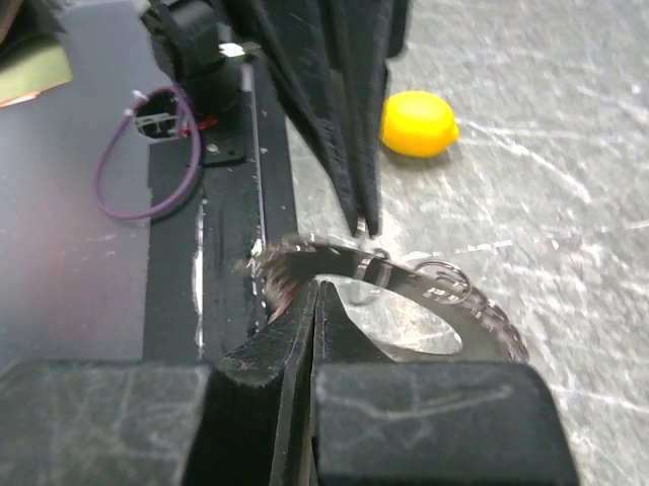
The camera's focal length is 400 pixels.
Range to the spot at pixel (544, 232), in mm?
I'd say 405 mm.
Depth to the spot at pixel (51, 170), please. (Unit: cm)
Approximately 47.0 cm.
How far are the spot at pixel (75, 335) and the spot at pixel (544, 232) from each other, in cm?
Somewhere around 47.2 cm.
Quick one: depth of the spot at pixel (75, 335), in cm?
It's roughly 37.6 cm from the lens.
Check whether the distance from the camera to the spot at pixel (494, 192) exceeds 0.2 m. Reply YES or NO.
YES
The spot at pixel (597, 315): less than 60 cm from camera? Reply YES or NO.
YES
